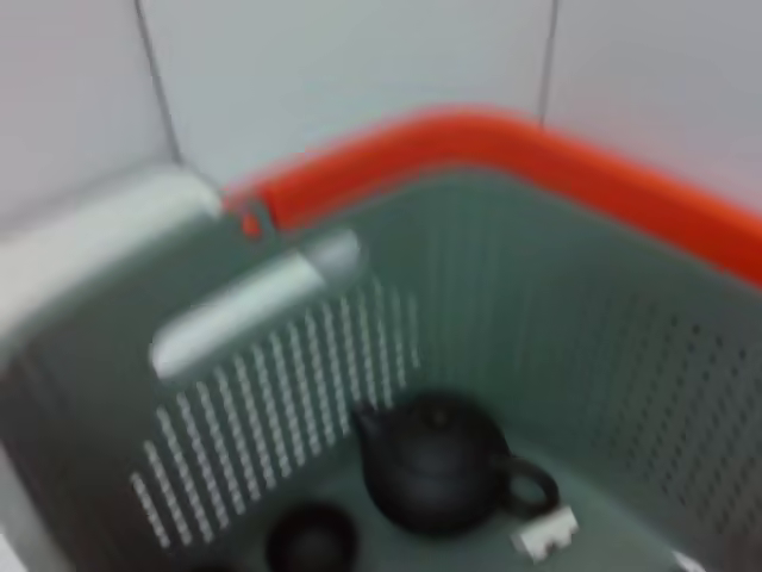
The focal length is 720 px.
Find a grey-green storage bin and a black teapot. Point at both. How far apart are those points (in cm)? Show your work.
Grey-green storage bin: pixel (469, 253), depth ~ 37.5 cm
Black teapot: pixel (441, 467), depth ~ 37.4 cm
Difference in the image plane ~ 11.2 cm
Depth difference = 37.5 - 37.4 = 0.1 cm
Total distance = sqrt(difference in the image plane**2 + depth difference**2) = sqrt(11.2**2 + 0.1**2) = 11.2 cm
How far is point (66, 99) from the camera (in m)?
0.575
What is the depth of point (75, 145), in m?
0.599
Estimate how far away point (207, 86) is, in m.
0.568
